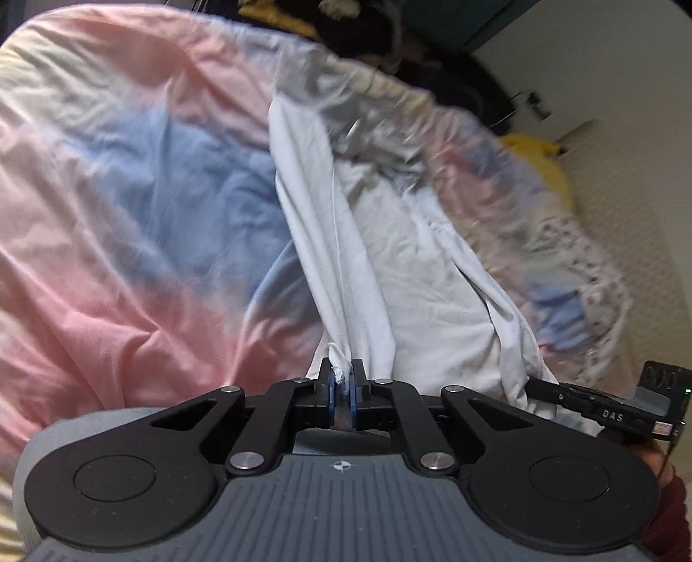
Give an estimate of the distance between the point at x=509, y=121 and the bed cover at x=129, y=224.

approximately 190.7 cm

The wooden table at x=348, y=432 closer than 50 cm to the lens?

not in view

